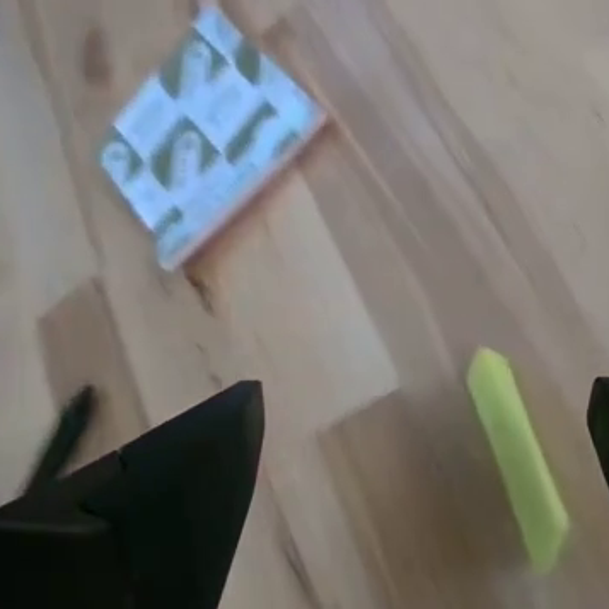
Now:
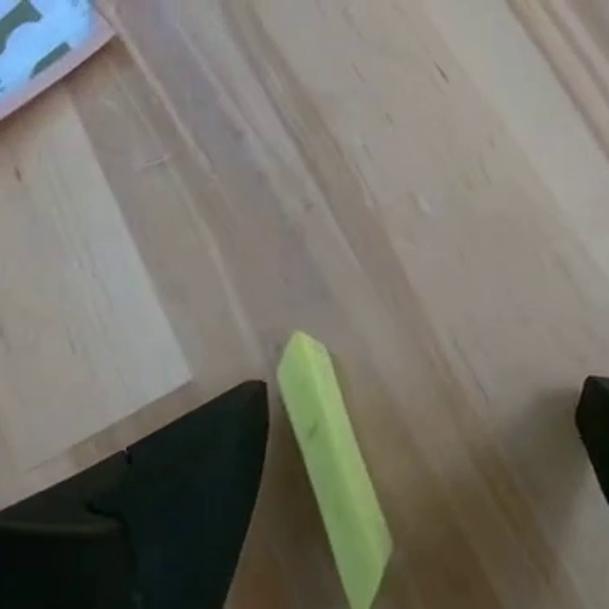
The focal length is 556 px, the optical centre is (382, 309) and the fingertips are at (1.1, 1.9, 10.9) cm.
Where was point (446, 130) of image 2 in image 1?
[603, 164]
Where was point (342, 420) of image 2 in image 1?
[521, 419]
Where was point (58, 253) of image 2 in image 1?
[299, 289]
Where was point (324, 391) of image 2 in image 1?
[506, 395]
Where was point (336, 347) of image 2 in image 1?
[516, 359]
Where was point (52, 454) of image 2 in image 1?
[302, 441]
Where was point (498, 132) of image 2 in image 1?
out of view
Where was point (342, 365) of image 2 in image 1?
[520, 374]
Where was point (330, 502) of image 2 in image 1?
[516, 483]
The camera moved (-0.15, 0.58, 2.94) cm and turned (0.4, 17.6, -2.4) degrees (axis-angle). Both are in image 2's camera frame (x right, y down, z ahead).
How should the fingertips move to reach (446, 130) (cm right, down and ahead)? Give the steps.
In image 1: (603, 164)
Lens distortion: small
Without the rotation = (603, 164) rotated by (-0.4, -17.6, 2.4) degrees = (427, 183)
Parallax in y = 183 − 130 = 53 px
Pixels from centre = 183 − 309 = -126 px
Depth = (focal length × move down − pixels from centre × move ahead) ÷ parallax = (556 × 0.58 − (-126) × 2.94) ÷ 53 = (322.48 − (-370.44)) ÷ 53 = 692.92 ÷ 53 = 13.1 cm
Right of the camera = (x − centre x) × depth ÷ focal length = (446 − 382) × 13.1 ÷ 556 = 1.5 cm
Down from the camera = (y − centre y) × depth ÷ focal length = (130 − 309) × 13.1 ÷ 556 = -4.2 cm
From the fingertips = (right, down, depth) − fingertips = (1.5, -4.2, 13.1) − (1.1, 1.9, 10.9) = (0.4, -6.1, 2.2) cm
If I closed now, would that point be between the fingertips? no
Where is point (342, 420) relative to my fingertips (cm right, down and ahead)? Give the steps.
In image 1: (521, 419)
Lens distortion: small
Without the rotation = (521, 419) rotated by (-0.4, -17.6, 2.4) degrees = (343, 422)
Parallax in y = 422 − 420 = 2 px, too small to triangulate
Estimated depth ≈ 11.4 cm
Right of the camera = (x − centre x) × depth ÷ focal length = (342 − 382) × 11.4 ÷ 556 = -0.8 cm
Down from the camera = (y − centre y) × depth ÷ focal length = (420 − 309) × 11.4 ÷ 556 = 2.3 cm
From the fingertips = (right, down, depth) − fingertips = (-0.8, 2.3, 11.4) − (1.1, 1.9, 10.9) = (-1.9, 0.4, 0.5) cm
If I closed now, would that point be between the fingertips? yes
